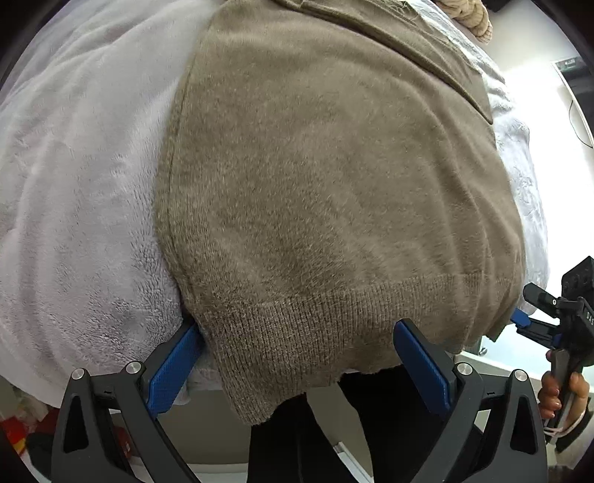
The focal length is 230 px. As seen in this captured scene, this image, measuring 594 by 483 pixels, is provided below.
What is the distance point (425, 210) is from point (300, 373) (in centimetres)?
13.0

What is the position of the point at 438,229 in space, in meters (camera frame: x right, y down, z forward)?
(0.099, -0.016, 0.140)

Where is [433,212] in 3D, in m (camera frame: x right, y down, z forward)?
(0.096, -0.028, 0.141)

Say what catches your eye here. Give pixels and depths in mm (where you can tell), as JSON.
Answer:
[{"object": "fluffy white blanket", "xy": [74, 193]}, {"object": "taupe knit sweater", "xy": [327, 185], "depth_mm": 118}, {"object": "sleeve", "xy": [408, 44]}]

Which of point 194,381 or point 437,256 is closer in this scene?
point 194,381

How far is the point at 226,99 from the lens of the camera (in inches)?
4.22

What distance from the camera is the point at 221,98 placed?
0.106 m

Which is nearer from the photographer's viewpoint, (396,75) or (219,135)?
(219,135)

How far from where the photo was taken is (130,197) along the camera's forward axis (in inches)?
3.44

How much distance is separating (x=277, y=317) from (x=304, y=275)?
0.023 meters

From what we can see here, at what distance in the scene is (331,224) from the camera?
11.5 centimetres

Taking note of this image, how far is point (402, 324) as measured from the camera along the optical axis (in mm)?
100

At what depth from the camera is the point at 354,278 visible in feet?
0.374

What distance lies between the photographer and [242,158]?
0.352ft

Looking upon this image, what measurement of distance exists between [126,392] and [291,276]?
0.287ft

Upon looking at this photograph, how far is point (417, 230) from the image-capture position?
0.441 ft

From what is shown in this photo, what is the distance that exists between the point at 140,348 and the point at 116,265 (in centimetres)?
4.4

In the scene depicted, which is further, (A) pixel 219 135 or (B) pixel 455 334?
(B) pixel 455 334
